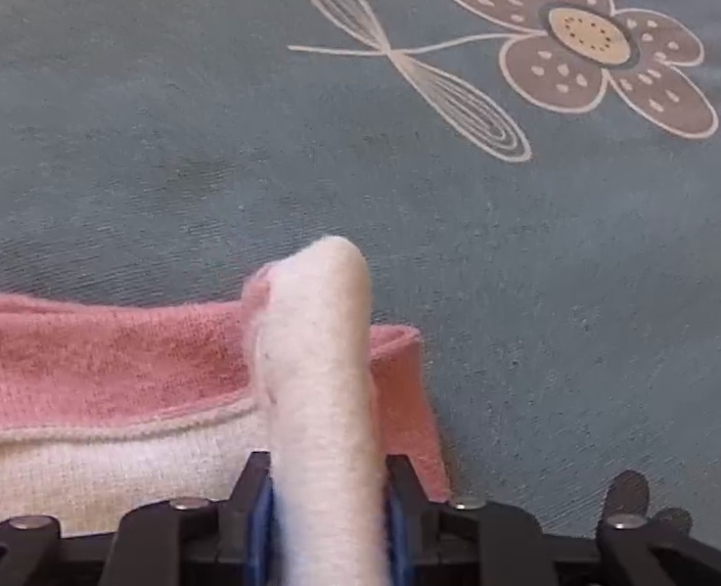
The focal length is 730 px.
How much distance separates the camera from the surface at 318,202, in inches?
Somewhere near 9.8 in.
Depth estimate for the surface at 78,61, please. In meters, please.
0.253 m or so.
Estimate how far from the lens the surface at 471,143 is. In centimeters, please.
Close to 28.5 cm.
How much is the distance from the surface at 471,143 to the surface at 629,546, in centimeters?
Roughly 21.8 cm in a straight line.
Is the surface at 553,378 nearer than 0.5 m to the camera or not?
yes
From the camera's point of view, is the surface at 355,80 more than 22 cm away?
yes
